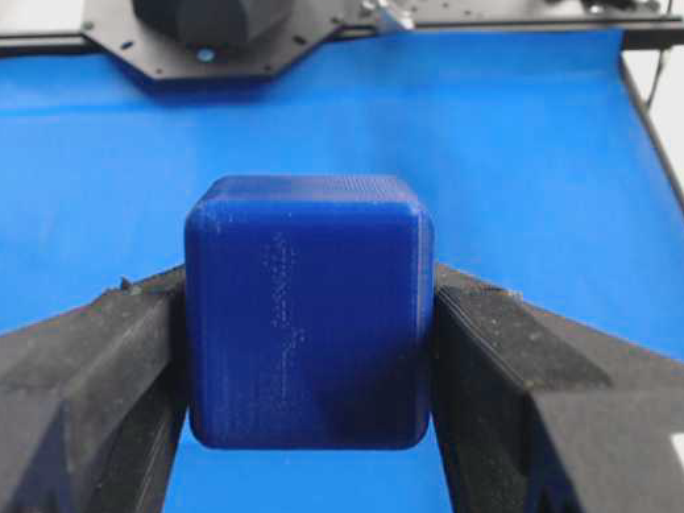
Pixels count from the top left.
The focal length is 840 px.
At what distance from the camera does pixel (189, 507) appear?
17.3 in.
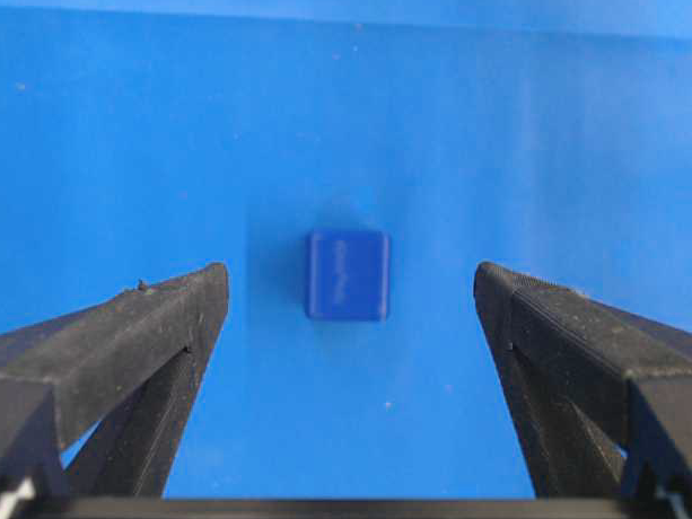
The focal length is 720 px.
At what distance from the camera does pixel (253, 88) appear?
14.3 in.
